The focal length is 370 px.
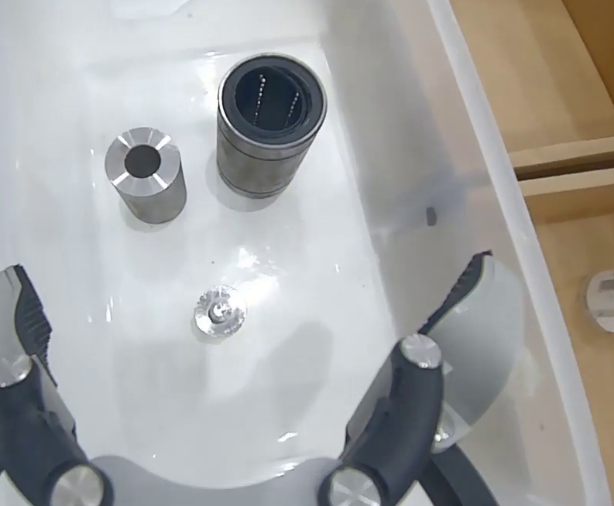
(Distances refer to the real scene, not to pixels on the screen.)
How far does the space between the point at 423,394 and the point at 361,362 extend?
0.16 meters

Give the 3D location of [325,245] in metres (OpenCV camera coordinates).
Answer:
(0.009, -0.005, 0.239)

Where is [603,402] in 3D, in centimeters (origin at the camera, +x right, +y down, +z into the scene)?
(18.3, 9.3, 25.4)

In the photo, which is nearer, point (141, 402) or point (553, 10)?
point (141, 402)

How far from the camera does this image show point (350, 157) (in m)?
0.25

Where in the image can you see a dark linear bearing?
[272, 120]

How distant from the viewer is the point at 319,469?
64 millimetres

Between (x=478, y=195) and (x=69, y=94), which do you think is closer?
(x=478, y=195)

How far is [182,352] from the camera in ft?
0.69

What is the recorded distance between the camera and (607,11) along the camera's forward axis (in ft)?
0.95

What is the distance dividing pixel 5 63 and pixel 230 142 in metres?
0.11

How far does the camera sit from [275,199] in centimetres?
23.7

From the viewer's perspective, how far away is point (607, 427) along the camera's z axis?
251mm

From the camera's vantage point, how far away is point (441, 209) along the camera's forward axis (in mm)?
190

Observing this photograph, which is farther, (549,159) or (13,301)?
(549,159)

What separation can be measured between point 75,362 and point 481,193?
21.9 cm

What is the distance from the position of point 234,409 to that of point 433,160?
0.17 metres

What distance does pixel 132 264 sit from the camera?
209 mm
